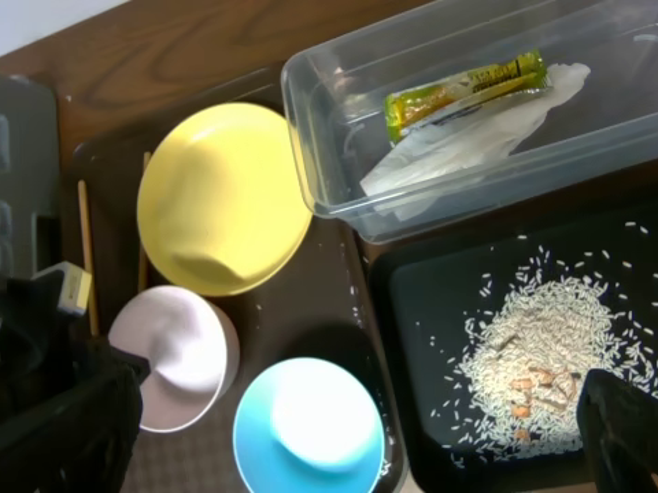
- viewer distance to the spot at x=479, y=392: 0.343m
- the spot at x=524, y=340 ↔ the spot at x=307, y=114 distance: 0.240m
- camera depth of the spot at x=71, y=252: 0.483m
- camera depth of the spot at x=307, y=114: 0.328m
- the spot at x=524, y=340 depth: 0.339m
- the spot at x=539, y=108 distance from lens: 0.341m
